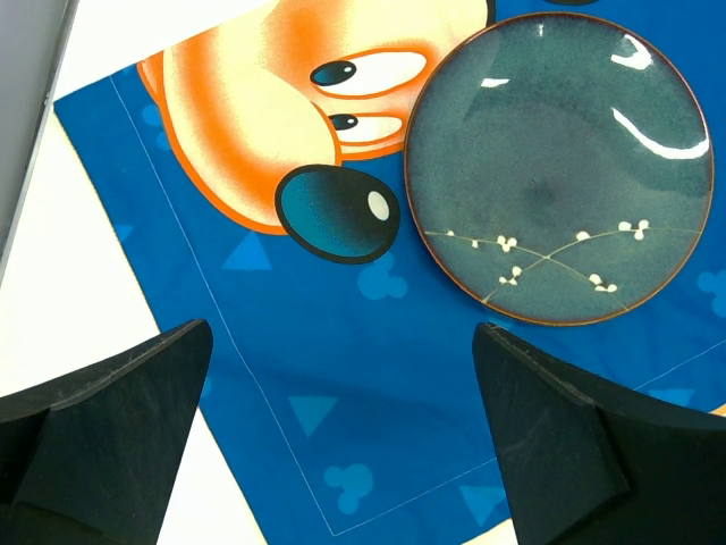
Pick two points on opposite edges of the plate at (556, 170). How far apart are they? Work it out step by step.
Physical size ≈ 21.2 cm
Opposite edges: (405, 169), (714, 169)
Size in the image = 714 - 405 = 309 px
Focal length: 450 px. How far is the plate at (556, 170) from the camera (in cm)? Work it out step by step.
Depth = focal length · physical size / size in the image = 450 · 21.2 / 309 = 30.9 cm
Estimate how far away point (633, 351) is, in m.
0.319
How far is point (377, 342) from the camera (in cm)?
31.4
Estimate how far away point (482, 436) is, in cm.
31.6
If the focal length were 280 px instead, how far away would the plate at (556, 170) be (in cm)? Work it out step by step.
Depth = focal length · physical size / size in the image = 280 · 21.2 / 309 = 19.2 cm
